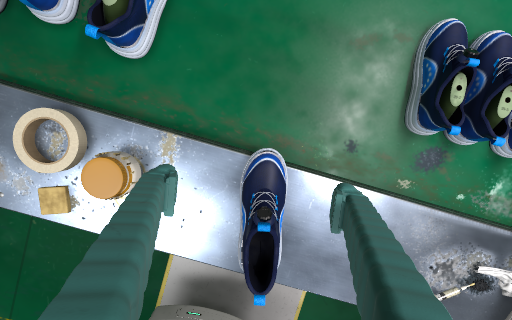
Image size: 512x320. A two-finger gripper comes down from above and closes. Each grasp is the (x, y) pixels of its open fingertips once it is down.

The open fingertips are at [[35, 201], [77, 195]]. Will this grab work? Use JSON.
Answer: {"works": true}

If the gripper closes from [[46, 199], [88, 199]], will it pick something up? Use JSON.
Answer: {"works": false, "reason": "finger_hits_object"}

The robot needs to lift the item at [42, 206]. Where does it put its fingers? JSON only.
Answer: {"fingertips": [[35, 200], [76, 198]]}

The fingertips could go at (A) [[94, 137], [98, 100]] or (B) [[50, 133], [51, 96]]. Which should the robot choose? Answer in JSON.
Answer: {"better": "B", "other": "misses"}

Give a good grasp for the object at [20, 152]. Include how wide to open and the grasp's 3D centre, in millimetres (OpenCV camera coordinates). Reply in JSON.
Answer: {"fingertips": [[54, 154], [57, 177]], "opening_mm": 42, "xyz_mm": [-358, 11, 510]}

